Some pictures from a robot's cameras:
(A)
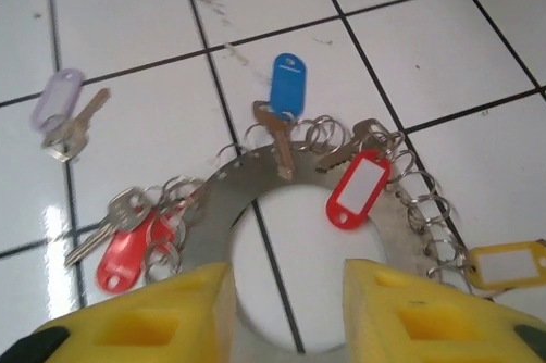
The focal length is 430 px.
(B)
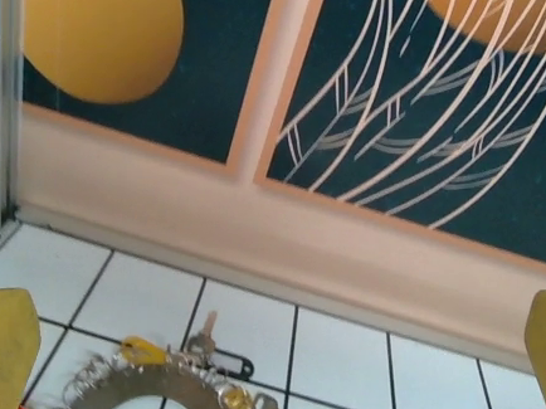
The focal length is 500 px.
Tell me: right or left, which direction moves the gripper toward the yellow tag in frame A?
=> Right.
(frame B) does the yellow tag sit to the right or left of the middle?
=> Left.
